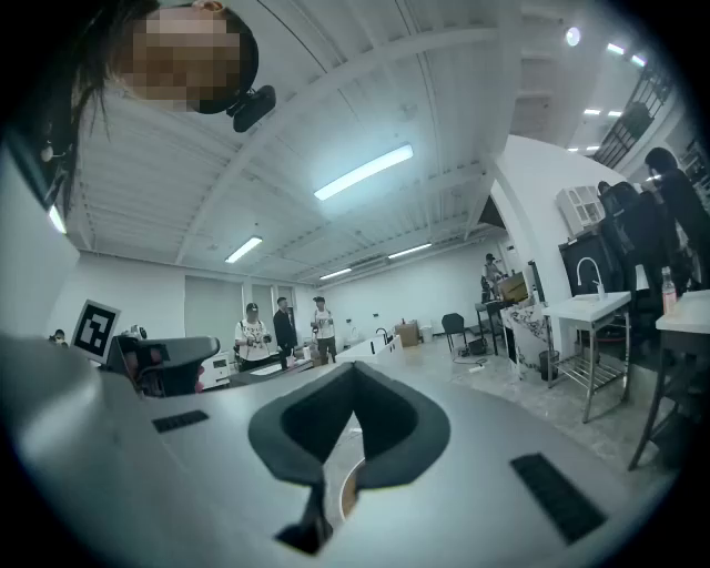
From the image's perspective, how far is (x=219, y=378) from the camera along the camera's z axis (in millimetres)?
2478

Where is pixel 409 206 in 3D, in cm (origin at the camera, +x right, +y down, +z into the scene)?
(107.5, -145.0, 294.2)

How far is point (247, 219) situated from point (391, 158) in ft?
7.394

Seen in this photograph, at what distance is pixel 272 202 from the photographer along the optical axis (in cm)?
213.3

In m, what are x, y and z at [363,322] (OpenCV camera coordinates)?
(0.324, 1.320, 5.467)

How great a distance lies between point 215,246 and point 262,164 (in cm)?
152.4

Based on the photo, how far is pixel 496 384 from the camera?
4.378 feet

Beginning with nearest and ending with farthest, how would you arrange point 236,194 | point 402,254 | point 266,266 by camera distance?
point 236,194 < point 266,266 < point 402,254

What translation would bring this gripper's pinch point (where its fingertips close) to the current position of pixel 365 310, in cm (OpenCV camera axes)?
(40.3, 85.7, 537.9)

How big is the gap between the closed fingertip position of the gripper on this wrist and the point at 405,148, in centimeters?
183.6

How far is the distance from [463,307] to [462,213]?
2577 mm

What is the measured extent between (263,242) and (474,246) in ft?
18.079

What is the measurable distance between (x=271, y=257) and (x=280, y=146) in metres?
2.727

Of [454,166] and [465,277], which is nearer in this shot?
[454,166]

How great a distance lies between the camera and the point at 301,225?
2.888 metres

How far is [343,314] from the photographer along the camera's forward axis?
5.802 metres

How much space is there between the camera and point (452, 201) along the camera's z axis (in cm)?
288.2

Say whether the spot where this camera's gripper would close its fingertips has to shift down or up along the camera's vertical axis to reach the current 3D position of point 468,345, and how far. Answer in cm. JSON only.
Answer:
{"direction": "down", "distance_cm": 105.9}

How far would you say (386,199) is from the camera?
8.262ft

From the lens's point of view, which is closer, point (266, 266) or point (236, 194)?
point (236, 194)

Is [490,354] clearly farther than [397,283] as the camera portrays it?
No

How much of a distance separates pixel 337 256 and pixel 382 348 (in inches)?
120.40

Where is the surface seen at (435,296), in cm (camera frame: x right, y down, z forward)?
(240.9, 41.4, 462.2)

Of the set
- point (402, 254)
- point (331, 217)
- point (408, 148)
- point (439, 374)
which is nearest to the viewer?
point (408, 148)

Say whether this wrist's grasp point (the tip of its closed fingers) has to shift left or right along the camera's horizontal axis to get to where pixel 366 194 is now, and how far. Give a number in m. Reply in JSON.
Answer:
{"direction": "right", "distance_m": 0.210}

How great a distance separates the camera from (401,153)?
1343 mm

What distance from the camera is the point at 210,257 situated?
3034 millimetres
